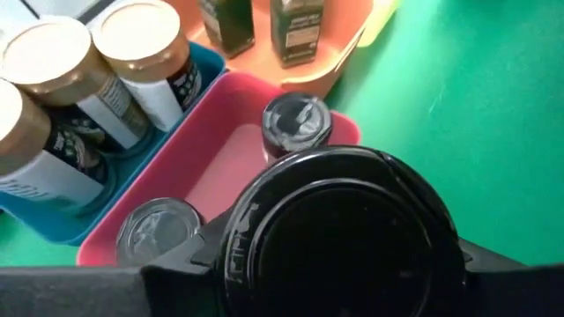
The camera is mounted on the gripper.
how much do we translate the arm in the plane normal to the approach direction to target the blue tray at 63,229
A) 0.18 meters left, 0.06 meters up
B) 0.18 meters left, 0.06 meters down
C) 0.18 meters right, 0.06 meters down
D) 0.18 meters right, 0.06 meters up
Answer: B
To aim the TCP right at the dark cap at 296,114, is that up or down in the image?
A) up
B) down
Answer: A
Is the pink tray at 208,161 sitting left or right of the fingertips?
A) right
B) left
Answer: B
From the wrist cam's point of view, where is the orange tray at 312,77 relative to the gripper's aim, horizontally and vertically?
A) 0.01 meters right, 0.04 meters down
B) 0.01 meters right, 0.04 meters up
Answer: B
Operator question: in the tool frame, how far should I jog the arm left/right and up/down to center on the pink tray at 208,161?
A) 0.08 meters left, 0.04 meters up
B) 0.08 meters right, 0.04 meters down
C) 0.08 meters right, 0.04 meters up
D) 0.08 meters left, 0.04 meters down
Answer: D
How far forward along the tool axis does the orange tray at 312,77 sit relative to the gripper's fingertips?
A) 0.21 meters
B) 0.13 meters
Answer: B
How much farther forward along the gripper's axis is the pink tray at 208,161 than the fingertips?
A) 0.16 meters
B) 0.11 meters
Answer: A
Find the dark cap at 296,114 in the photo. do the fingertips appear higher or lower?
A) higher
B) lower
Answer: B
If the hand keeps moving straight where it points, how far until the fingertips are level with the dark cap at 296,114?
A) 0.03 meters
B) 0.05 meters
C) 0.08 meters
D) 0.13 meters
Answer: C
